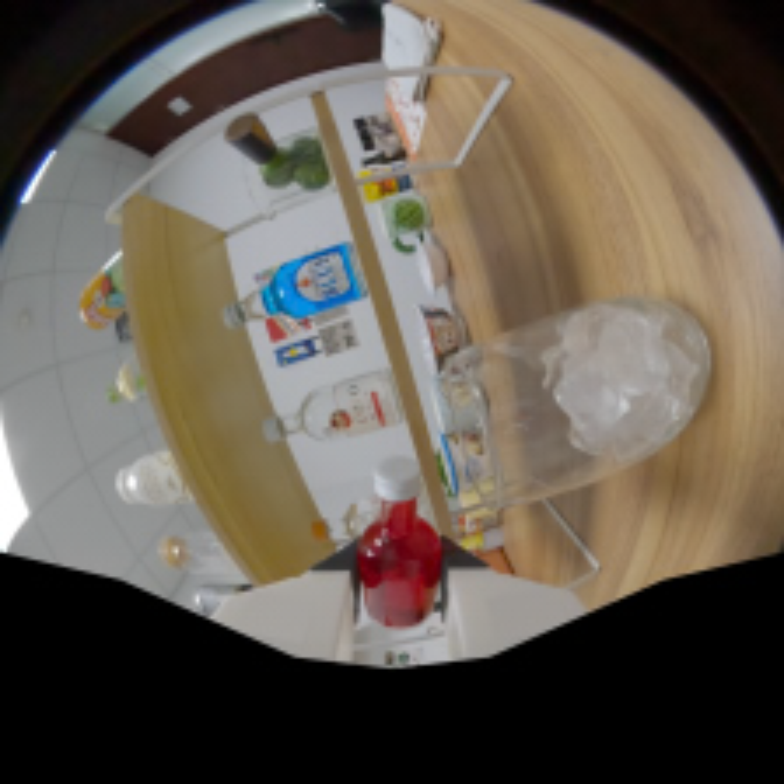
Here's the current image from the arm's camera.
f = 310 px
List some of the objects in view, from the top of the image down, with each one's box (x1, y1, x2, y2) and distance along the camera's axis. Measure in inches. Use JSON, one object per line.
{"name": "blue bottle", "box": [224, 242, 368, 329], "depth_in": 6.6}
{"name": "clear pitcher", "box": [441, 298, 710, 508], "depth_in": 3.2}
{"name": "ice", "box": [542, 304, 700, 462], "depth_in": 3.1}
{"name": "clear glass bottle", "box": [262, 371, 402, 441], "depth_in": 7.4}
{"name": "white bottle", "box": [116, 452, 192, 508], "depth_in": 7.8}
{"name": "clear glass bottle", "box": [158, 532, 245, 584], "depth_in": 8.9}
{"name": "clear glass bottle", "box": [192, 584, 252, 616], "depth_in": 9.8}

